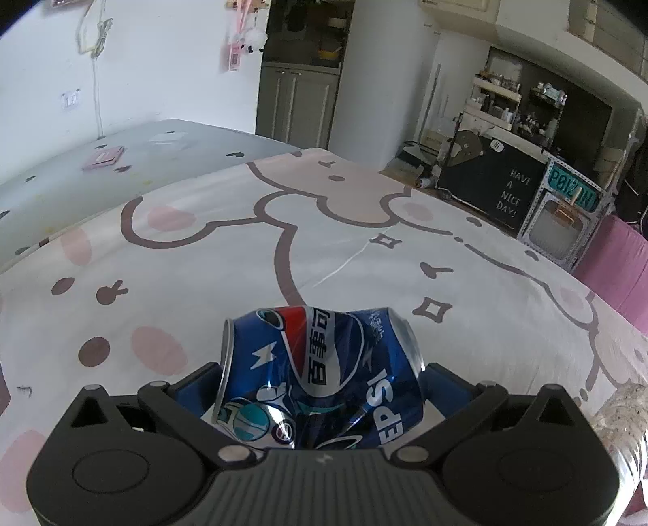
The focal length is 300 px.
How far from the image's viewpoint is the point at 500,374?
7.70 inches

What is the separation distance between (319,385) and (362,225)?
234mm

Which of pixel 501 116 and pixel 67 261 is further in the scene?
pixel 501 116

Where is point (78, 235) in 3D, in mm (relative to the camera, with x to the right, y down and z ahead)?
(-231, -57, 212)

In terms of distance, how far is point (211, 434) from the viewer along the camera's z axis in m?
0.068

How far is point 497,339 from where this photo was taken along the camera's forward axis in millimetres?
222

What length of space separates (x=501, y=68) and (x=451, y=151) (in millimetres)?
792

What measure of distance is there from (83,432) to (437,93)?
239.6 cm

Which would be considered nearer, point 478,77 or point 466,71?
point 478,77

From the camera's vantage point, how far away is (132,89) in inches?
20.85

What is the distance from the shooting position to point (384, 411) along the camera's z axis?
11.5cm

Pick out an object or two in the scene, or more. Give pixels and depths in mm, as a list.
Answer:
- cartoon-print tablecloth [283, 226]: 292 mm
- crushed blue Pepsi can [319, 376]: 118 mm

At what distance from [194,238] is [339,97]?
6.554 feet

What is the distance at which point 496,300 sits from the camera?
0.260m

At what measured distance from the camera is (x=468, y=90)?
1.558 metres

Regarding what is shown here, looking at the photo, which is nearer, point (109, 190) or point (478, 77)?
point (109, 190)

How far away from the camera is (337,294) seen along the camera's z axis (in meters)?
0.233

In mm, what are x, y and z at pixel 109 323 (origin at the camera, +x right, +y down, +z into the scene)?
(-150, 20, 173)
